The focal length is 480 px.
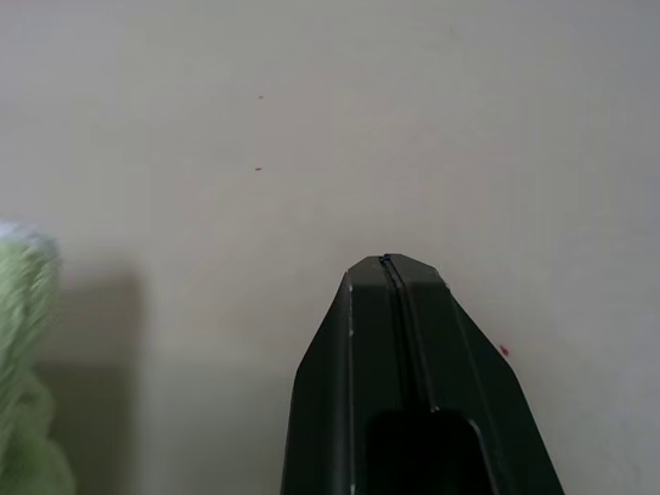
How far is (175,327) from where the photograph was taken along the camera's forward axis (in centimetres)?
14.2

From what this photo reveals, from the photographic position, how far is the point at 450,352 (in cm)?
6.5

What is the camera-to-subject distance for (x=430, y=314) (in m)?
0.070

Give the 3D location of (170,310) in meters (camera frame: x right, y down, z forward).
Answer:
(-0.048, 0.019, 0.146)

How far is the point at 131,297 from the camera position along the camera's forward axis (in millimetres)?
150

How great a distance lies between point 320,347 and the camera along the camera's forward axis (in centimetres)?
7.0

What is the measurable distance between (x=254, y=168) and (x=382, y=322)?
0.124 m

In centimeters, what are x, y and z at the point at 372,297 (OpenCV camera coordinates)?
(0.6, 0.7, 7.3)

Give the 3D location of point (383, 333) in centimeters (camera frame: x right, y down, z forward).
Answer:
(0.7, 1.2, 6.7)

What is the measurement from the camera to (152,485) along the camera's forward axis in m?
0.109

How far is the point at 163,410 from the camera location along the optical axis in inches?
4.89

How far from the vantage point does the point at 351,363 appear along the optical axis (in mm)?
63

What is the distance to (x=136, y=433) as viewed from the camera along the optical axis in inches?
4.71
